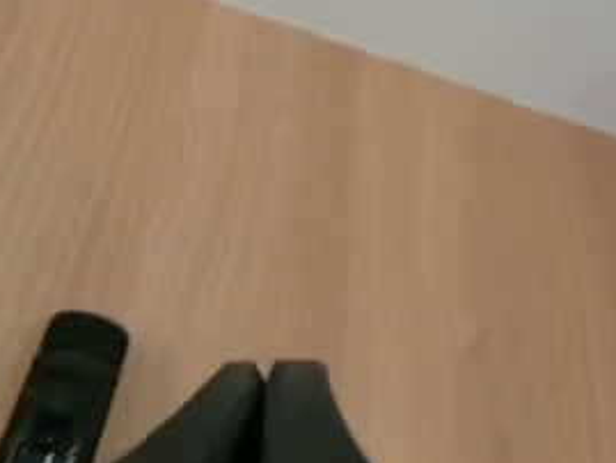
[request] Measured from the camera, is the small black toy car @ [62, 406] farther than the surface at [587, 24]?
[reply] Nope.
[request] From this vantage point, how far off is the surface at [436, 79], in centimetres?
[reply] Around 46.8 centimetres.
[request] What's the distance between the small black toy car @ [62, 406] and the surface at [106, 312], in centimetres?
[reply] Around 4.9 centimetres.
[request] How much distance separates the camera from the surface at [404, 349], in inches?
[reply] Around 14.0 inches.
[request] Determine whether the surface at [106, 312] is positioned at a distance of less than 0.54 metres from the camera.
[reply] Yep.
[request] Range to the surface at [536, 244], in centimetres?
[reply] Around 42.1 centimetres.
